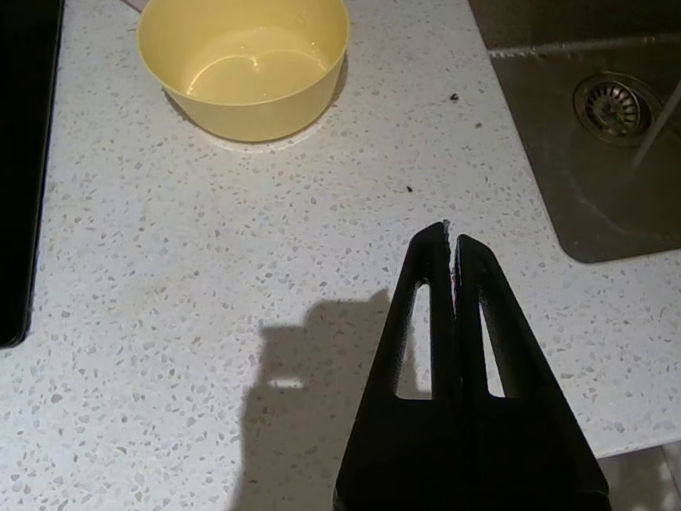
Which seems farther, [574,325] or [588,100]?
[588,100]

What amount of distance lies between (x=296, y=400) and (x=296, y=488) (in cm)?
3.9

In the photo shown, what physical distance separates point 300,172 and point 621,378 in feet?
0.690

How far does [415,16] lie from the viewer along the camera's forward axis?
374mm

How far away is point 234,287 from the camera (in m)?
0.283

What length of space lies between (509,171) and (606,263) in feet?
0.259

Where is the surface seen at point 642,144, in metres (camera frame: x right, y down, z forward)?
(0.369, -0.136, 0.602)

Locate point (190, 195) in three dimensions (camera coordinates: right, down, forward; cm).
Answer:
(-8.5, -3.5, 31.1)

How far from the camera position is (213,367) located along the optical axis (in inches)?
10.40

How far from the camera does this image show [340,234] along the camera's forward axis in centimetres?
29.6

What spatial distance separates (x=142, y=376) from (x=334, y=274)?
107mm

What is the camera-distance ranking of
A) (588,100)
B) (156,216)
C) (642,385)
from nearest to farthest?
(642,385), (156,216), (588,100)

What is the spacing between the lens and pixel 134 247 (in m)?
0.297

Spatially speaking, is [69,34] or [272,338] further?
[69,34]

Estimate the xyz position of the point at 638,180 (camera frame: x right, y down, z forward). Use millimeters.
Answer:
(350, -88, 579)

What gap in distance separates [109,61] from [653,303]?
366 mm

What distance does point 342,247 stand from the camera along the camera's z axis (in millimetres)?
292

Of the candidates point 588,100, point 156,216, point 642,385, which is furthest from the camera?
point 588,100

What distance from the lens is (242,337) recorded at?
270 mm

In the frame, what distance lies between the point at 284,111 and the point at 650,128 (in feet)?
1.721

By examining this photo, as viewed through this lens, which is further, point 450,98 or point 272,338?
point 450,98

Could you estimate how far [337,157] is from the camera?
32.0 cm

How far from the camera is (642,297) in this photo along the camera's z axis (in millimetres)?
267
